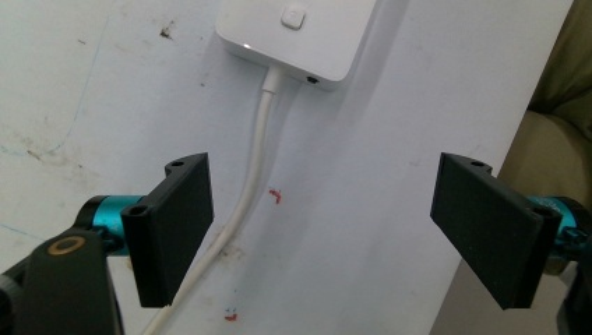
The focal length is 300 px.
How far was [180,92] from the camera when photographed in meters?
0.212

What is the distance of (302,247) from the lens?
0.727 ft

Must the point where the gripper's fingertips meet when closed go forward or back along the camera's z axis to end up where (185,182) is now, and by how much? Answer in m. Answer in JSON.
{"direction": "back", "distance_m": 0.024}

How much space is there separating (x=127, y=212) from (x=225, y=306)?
7.14 inches

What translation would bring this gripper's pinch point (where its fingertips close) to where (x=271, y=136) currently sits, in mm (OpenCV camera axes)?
(-27, -24, 104)

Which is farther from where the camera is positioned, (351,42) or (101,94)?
(101,94)

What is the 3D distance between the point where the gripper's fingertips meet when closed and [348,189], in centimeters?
11.2

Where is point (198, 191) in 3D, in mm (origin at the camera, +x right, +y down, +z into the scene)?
(-32, 8, 99)

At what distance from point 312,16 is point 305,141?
8.0cm

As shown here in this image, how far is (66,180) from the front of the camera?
0.216m

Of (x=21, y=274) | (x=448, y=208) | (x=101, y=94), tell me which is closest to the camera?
(x=21, y=274)

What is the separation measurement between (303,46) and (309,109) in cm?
4.5

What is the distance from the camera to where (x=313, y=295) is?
0.737 feet

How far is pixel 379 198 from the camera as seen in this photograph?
0.220 m

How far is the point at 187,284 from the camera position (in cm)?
22.0

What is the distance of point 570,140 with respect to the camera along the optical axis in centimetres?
30.6

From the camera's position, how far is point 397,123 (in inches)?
8.49

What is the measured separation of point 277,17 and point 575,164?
33.4 cm

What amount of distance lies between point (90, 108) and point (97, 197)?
16.4 centimetres

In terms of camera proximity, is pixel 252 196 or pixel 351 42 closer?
pixel 351 42

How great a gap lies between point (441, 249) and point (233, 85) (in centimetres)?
19.2

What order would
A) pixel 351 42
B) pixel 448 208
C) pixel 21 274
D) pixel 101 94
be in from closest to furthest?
pixel 21 274
pixel 448 208
pixel 351 42
pixel 101 94

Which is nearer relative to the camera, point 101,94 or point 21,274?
point 21,274

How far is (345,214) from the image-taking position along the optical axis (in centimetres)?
22.0

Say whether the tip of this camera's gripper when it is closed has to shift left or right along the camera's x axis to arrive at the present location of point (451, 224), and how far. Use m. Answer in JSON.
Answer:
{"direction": "right", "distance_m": 0.041}

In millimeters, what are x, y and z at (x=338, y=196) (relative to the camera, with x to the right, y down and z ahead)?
(31, 21, 219)

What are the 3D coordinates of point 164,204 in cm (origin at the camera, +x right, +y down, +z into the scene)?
(-3.2, 0.9, 7.4)
